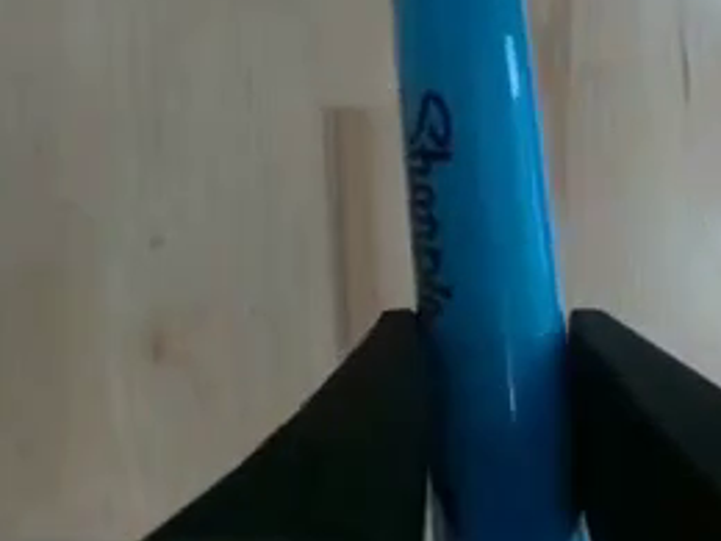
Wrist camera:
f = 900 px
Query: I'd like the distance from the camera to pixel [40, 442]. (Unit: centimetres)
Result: Roughly 16.0 centimetres.
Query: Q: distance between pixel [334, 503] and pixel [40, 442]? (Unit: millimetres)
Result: Roughly 110 millimetres.
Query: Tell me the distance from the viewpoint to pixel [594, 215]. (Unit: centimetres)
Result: Roughly 20.7 centimetres.
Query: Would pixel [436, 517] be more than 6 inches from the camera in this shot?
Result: No.
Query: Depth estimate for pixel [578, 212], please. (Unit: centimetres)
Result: Roughly 20.5 centimetres.
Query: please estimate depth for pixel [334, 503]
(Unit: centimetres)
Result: Roughly 6.4 centimetres.
